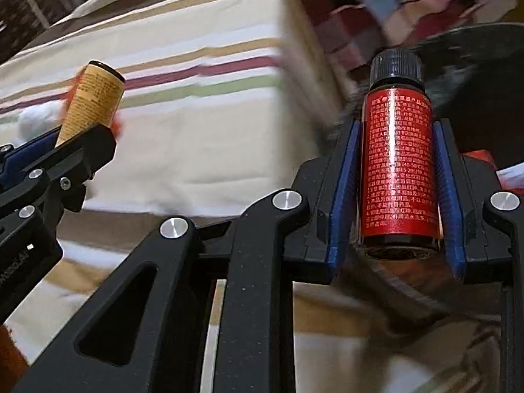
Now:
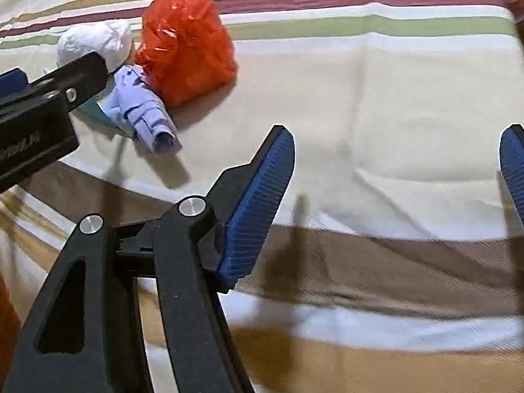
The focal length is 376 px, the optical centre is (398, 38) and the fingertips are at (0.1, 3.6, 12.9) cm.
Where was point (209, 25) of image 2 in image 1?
[107, 99]
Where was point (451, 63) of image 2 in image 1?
[230, 111]
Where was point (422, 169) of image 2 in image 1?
[201, 176]
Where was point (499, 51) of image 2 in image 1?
[260, 99]
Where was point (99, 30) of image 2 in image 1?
[42, 109]
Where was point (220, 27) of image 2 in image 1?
[116, 100]
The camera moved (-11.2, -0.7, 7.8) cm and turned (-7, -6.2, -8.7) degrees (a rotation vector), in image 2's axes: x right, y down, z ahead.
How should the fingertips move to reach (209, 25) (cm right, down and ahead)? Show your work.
Same point in image 1: (107, 99)
Lens distortion: too large to triangulate
Estimated depth ~ 15.3 cm
Right of the camera ~ -8.5 cm
Down from the camera ~ -0.6 cm
From the fingertips = (right, down, depth) - fingertips = (-8.5, -0.6, 15.3) - (0.1, 3.6, 12.9) = (-8.6, -4.2, 2.4) cm
Would closing now pinch that exact spot? no
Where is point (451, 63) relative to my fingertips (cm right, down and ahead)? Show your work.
Same point in image 1: (230, 111)
Lens distortion: too large to triangulate
Estimated depth ~ 16.2 cm
Right of the camera = (x - centre x) * depth / focal length = (451 - 398) * 16.2 / 376 = 2.3 cm
Down from the camera = (y - centre y) * depth / focal length = (63 - 38) * 16.2 / 376 = 1.1 cm
From the fingertips = (right, down, depth) - fingertips = (2.3, 1.1, 16.2) - (0.1, 3.6, 12.9) = (2.2, -2.5, 3.3) cm
Would closing now pinch that exact spot? no
